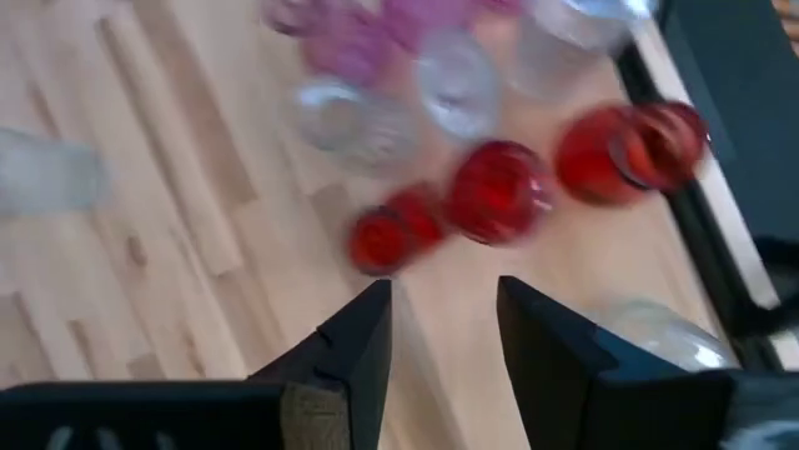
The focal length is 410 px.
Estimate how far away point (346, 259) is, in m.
0.372
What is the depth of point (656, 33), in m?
0.301
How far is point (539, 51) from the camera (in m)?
0.205
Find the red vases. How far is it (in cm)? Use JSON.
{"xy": [501, 188], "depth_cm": 18.2}
